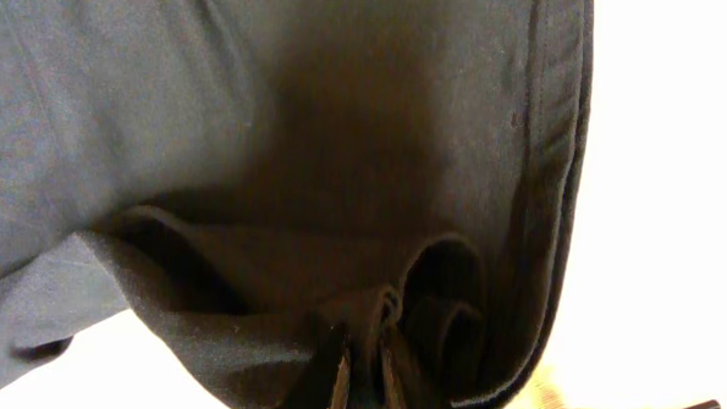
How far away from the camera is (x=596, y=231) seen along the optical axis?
0.254 m

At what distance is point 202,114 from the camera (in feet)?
0.678

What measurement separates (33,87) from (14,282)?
124 millimetres

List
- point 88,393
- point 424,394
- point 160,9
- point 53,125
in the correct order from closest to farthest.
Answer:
point 424,394, point 160,9, point 53,125, point 88,393

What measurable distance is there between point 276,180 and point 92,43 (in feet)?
0.365

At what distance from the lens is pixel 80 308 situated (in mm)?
251

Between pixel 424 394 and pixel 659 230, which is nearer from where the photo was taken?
pixel 424 394

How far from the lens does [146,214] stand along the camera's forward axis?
222 mm

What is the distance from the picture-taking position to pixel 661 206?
9.75 inches

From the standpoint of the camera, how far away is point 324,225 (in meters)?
0.230

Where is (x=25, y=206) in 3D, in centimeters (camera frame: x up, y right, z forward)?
(-0.1, -19.2, 22.3)

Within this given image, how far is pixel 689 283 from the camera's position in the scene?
280 mm

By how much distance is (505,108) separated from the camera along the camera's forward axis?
0.698ft

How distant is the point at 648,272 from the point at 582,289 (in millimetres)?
46

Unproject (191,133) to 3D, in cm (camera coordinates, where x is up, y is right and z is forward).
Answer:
(3.8, -9.2, 21.1)

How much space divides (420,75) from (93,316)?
25.7cm

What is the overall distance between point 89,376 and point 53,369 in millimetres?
25

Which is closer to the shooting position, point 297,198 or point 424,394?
point 424,394

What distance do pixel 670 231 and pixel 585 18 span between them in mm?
156

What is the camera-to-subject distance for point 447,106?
0.211m

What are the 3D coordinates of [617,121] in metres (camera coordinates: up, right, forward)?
(0.047, 0.142, 0.219)

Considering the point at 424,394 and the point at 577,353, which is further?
the point at 577,353

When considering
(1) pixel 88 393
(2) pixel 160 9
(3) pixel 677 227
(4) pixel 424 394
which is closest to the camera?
(4) pixel 424 394
